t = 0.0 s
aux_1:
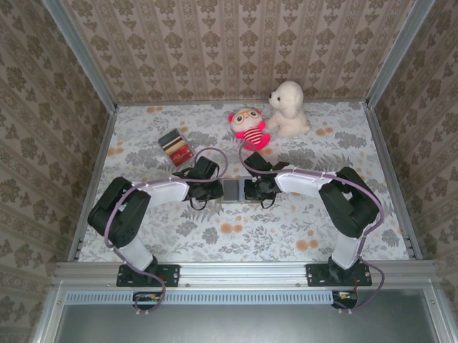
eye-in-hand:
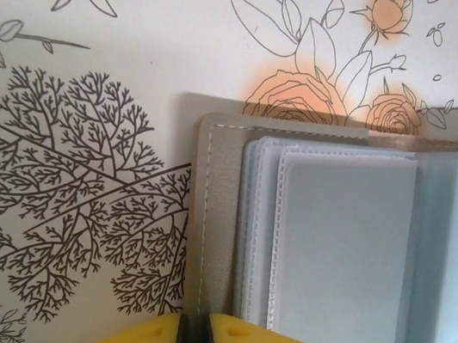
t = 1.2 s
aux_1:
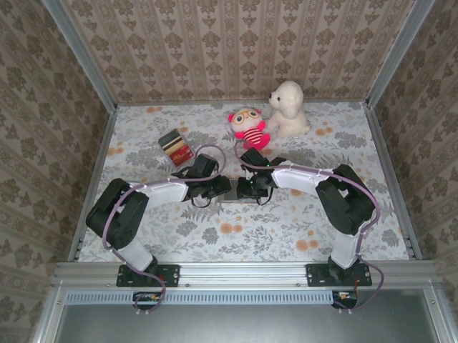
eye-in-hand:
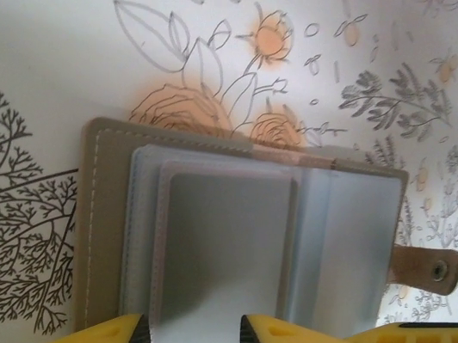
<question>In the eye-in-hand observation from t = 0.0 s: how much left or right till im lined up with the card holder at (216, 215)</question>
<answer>0.6 centimetres right.</answer>
